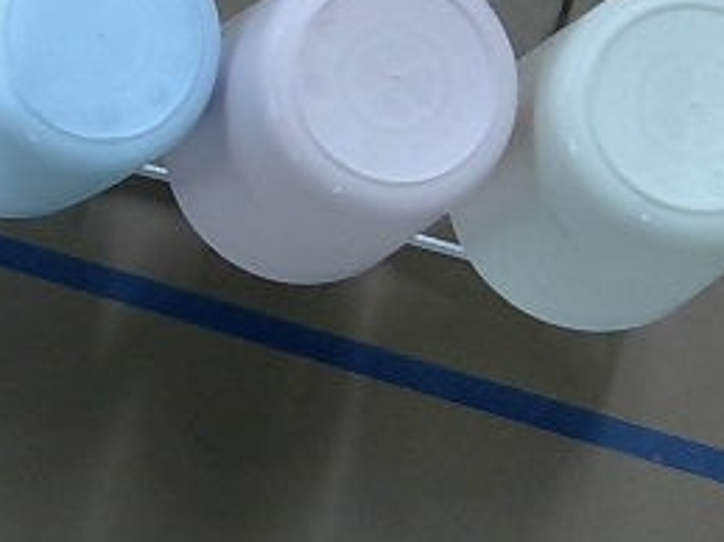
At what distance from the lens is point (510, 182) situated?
0.910 feet

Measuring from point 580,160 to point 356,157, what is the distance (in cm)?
4.5

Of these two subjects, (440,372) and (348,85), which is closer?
(348,85)

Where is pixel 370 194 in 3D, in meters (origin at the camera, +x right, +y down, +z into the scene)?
(0.002, -0.016, 0.265)

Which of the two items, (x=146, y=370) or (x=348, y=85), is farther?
(x=146, y=370)

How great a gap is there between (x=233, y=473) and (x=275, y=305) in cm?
5.4

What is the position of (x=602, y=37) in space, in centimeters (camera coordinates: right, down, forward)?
(4.9, -4.8, 26.7)

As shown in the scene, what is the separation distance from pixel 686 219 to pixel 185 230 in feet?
0.633

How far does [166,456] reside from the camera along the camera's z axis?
1.344ft

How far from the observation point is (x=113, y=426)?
410 mm

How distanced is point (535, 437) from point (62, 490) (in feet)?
0.490

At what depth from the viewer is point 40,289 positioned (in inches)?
16.21

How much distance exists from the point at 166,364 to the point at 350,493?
0.071 meters

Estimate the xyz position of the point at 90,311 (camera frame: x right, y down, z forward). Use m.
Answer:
(-0.087, 0.013, 0.412)

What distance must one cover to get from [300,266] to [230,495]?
4.80 inches

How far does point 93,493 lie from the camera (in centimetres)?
40.7

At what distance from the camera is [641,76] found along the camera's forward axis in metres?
0.267

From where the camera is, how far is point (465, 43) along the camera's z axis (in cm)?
26.8

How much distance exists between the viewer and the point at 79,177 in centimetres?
27.4

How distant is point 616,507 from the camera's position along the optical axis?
41.8 cm
